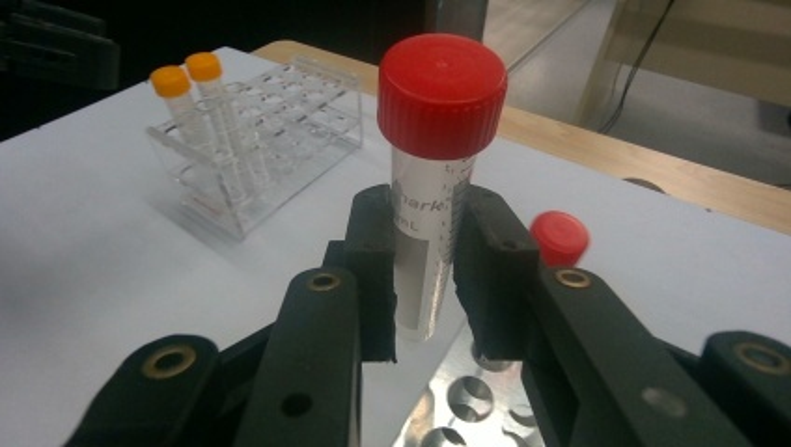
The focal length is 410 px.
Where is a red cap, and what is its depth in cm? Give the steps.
Location: (443, 75)
Edge pixels: (439, 159), (445, 34)
Size in the image = √((445 − 439)² + (159 − 34)²) = 125 px
Real size ≈ 2.0 cm
Distance = focal length × real size ÷ size in the image = 410 × 2.0 ÷ 125 = 6.6 cm
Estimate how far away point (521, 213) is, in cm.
33.9
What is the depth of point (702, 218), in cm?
33.6
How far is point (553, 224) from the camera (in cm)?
14.6
